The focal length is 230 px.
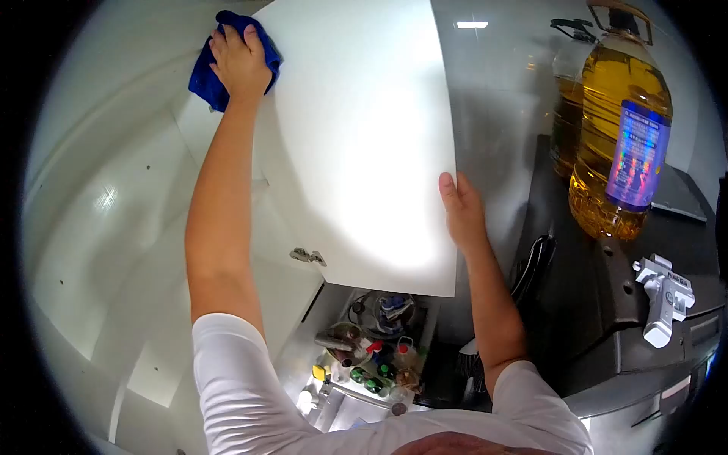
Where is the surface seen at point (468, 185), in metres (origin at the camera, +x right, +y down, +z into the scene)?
(0.147, -0.071, 0.361)

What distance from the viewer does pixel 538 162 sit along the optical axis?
58.5 cm

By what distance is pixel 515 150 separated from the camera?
0.592m

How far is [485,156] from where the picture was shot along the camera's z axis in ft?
2.137

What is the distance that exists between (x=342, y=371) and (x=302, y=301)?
31.39 inches

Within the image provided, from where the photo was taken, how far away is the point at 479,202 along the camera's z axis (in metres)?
0.356

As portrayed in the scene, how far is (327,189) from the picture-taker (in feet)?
1.417

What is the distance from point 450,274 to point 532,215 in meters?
0.450

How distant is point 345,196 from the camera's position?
43.4 cm

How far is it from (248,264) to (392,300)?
1.074 metres

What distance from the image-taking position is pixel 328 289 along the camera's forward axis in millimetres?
1198

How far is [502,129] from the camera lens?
0.575 meters

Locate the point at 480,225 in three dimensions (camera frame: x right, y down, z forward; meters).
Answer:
(0.162, -0.006, 0.349)

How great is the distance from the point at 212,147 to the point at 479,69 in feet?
2.300

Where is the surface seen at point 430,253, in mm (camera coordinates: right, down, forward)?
(105, 50, 468)

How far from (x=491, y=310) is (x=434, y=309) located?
3.383 ft

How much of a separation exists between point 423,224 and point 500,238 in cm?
54.9

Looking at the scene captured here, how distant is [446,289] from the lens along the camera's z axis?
1.766ft
